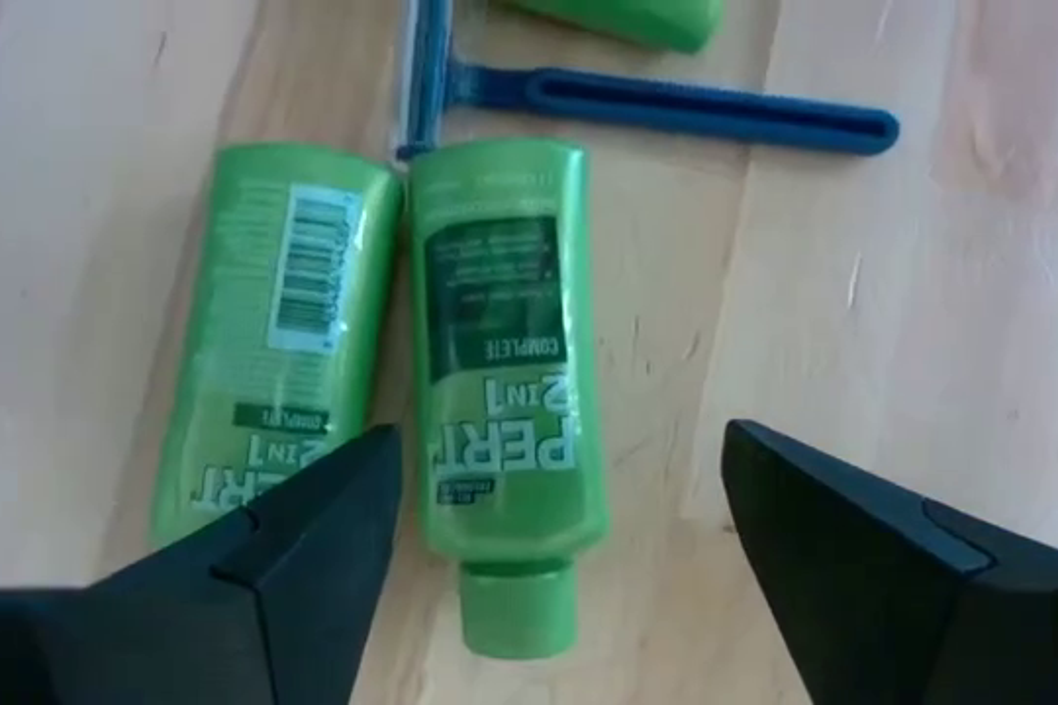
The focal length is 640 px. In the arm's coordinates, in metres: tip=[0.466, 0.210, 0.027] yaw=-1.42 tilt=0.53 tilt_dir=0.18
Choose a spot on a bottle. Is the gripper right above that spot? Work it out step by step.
Bottle: pixel (512, 502)
Spot straight below the gripper: (577, 461)
Gap right in the picture ≈ -0.012 m
Gap up in the picture ≈ -0.007 m
Picture right, in the arm's axes = (cos(yaw), sin(yaw)) = (cos(-1.42), sin(-1.42)) = (0.150, -0.989)
Picture up, in the arm's axes = (-sin(yaw), cos(yaw)) = (0.989, 0.150)
Move = gap right * picture right + gap up * picture up = -0.012 * (0.150, -0.989) + (-0.007) * (0.989, 0.150) = (-0.009, 0.011) m
New position = tip + move = (0.466, 0.210) + (-0.009, 0.011) = (0.457, 0.221) m
Distance to move = sqrt((-0.009)^2 + 0.011^2) = 0.014 m
Lined up (within 0.02 m)? 0.014 < 0.02, so yes
